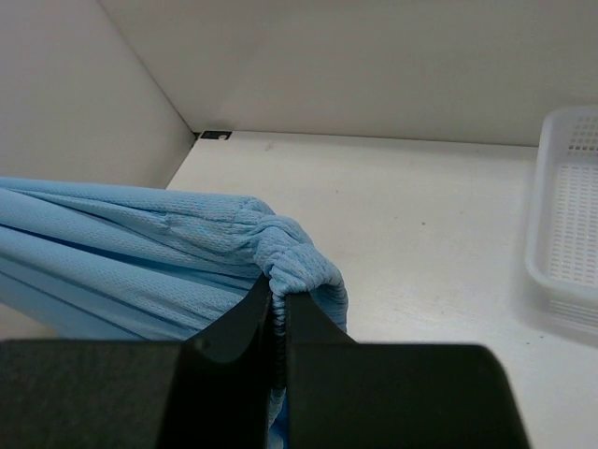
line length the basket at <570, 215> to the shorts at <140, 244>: 70.5 centimetres
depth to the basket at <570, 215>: 62.0 centimetres
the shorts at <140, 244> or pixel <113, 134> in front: the shorts at <140, 244>
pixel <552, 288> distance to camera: 47.9 centimetres
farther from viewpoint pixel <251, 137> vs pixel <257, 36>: pixel <251, 137>
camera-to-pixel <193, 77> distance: 93.2 centimetres
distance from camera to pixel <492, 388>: 3.1 centimetres
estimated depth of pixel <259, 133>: 102.5 centimetres
